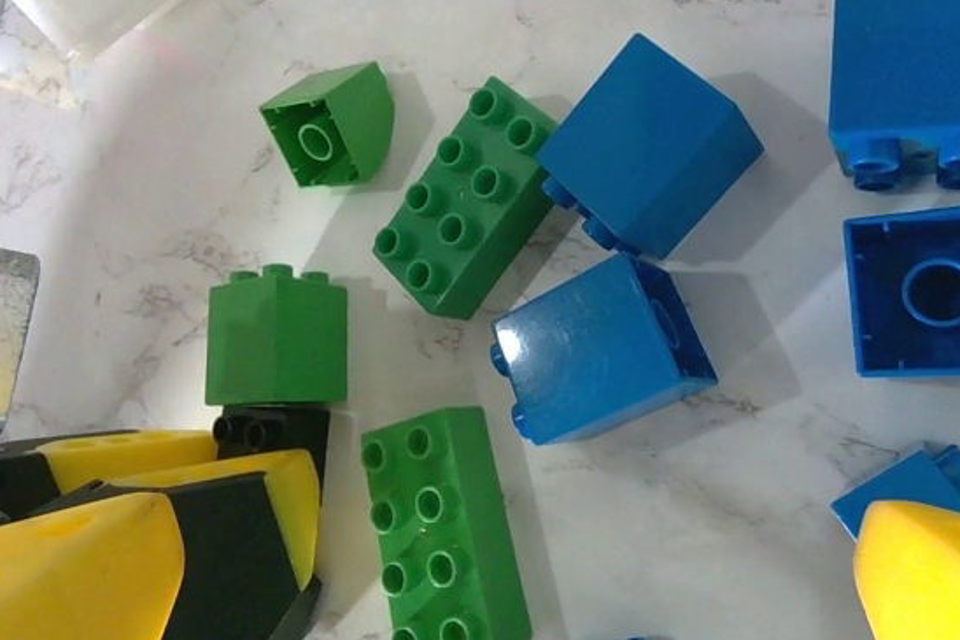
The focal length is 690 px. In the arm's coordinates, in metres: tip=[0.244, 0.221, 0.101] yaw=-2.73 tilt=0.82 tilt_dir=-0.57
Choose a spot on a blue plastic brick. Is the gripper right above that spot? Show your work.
Blue plastic brick: pixel (927, 42)
Spot straight below the gripper: (705, 486)
Offset right in the picture: about 0.057 m
Offset up in the picture: about 0.085 m
Picture right, in the arm's axes = (cos(yaw), sin(yaw)) = (cos(-2.73), sin(-2.73)) = (-0.916, -0.400)
Picture up, in the arm's axes = (-sin(yaw), cos(yaw)) = (0.400, -0.916)
Move = offset right * picture right + offset up * picture up = 0.057 * (-0.916, -0.400) + 0.085 * (0.400, -0.916) = (-0.018, -0.101) m
New position = tip + move = (0.244, 0.221) + (-0.018, -0.101) = (0.226, 0.120) m
Distance to move = sqrt((-0.018)^2 + (-0.101)^2) = 0.103 m
Lined up (within 0.02 m)? 0.103 >= 0.02, so no
